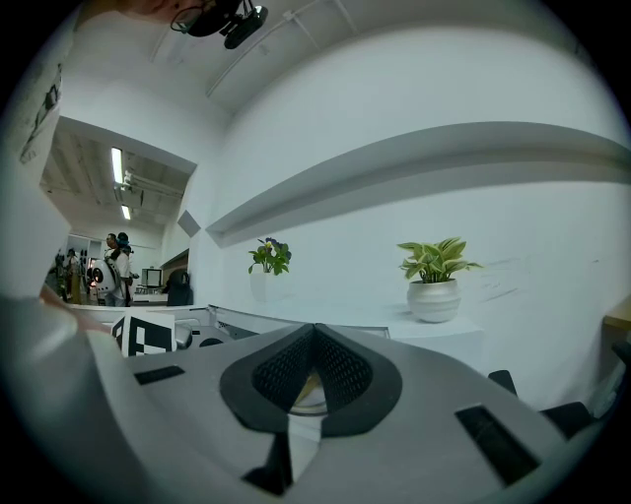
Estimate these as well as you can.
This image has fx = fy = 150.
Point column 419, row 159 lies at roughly 45 cm from the camera.
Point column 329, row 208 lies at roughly 65 cm from the camera.
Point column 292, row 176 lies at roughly 58 cm from the camera.
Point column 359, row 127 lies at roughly 44 cm from the camera.
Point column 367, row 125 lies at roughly 42 cm from the camera.
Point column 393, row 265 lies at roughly 49 cm from the camera.
